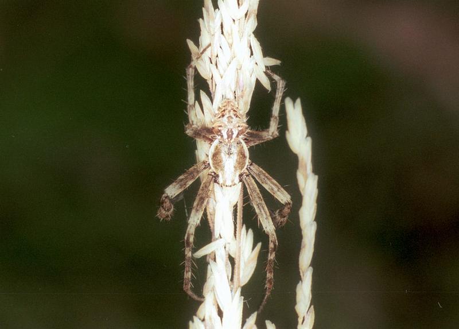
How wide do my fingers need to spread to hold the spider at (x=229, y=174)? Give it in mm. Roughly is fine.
14 millimetres.
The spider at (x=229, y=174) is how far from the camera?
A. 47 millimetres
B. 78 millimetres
B
